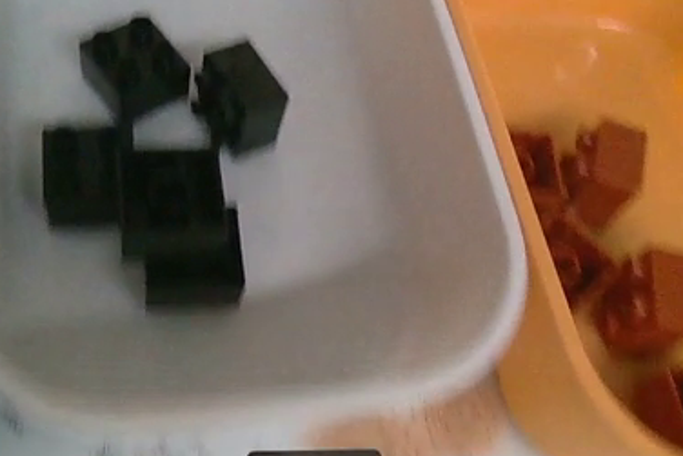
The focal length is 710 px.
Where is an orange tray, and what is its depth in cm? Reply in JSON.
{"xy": [623, 8], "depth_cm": 34.2}
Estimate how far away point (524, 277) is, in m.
0.203
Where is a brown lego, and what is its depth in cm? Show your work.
Pixel: (651, 307)
Edges: (641, 252), (653, 353)
Span in pixels = √((653 − 641)² + (353 − 252)²) = 102 px
Physical span ≈ 3.7 cm
Distance from the camera = focal length × physical span / span in pixels = 710 × 3.7 / 102 = 25.8 cm
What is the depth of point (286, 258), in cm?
26.4
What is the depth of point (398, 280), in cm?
26.5
